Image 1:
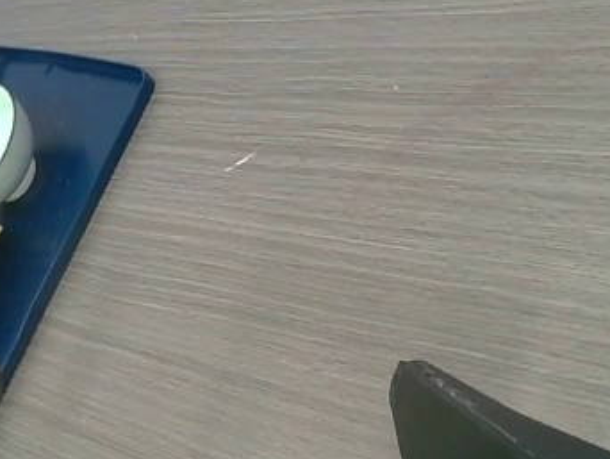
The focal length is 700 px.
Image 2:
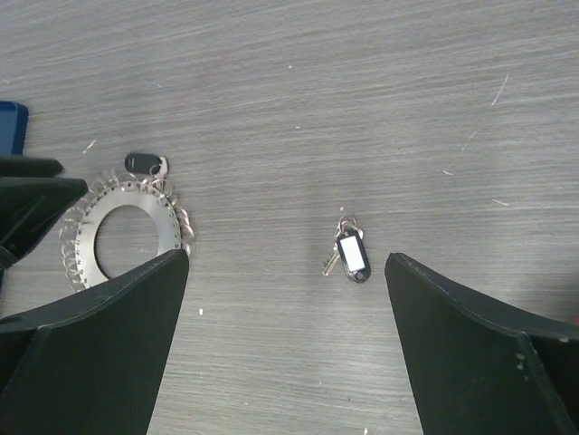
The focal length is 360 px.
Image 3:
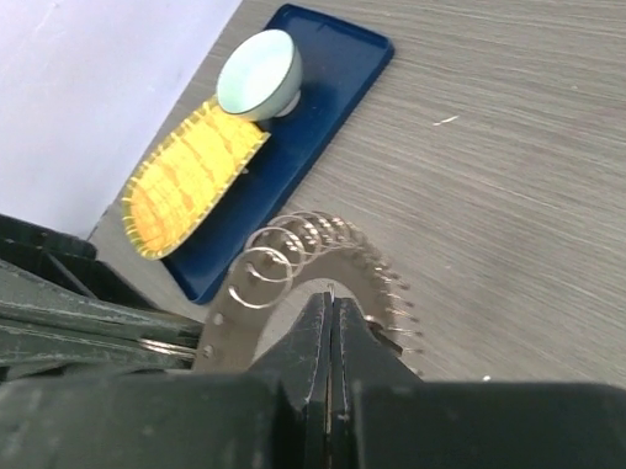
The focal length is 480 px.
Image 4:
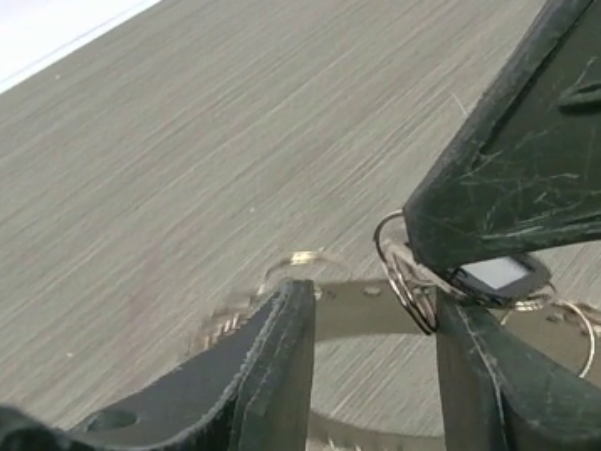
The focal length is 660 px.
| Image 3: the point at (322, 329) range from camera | 11.2 cm |
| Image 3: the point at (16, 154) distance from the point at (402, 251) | 54.9 cm |
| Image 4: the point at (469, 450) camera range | 8.8 cm |
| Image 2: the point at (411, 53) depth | 31.9 cm |
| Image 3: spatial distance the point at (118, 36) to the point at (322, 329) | 70.8 cm |
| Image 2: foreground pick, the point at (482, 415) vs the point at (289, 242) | The point at (482, 415) |
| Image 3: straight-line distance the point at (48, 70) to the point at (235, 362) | 64.1 cm |
